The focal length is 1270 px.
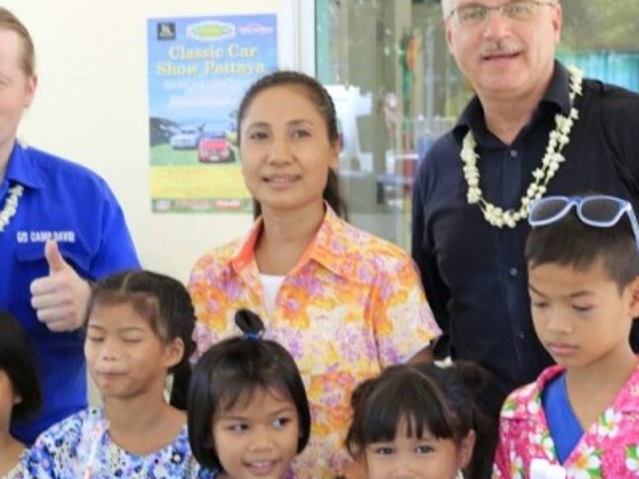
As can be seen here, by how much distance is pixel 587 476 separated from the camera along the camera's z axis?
1.90 meters

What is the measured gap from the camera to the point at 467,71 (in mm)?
2424

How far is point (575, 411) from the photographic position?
77.9 inches

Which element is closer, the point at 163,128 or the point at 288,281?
the point at 288,281

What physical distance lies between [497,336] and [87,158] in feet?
7.46

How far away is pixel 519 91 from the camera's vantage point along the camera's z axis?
239cm

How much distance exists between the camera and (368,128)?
14.1ft

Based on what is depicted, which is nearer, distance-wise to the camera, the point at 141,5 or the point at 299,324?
the point at 299,324

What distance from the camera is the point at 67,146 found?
14.4 feet

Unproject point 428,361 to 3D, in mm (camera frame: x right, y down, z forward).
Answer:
(195, 218, 2256)

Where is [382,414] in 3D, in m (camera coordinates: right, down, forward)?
(0.10, 0.28, 2.06)

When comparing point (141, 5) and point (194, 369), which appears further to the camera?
point (141, 5)

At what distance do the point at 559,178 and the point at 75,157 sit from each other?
2.36 meters

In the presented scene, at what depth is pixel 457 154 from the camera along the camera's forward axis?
2572mm

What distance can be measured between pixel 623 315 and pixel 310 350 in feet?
1.87

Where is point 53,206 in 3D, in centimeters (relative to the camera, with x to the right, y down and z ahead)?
(-54, -7, 259)

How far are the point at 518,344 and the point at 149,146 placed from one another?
2.18 metres

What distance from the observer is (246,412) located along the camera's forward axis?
2.19 metres

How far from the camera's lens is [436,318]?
8.58 ft

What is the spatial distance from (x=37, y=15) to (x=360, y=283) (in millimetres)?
2484

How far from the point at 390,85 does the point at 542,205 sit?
224cm
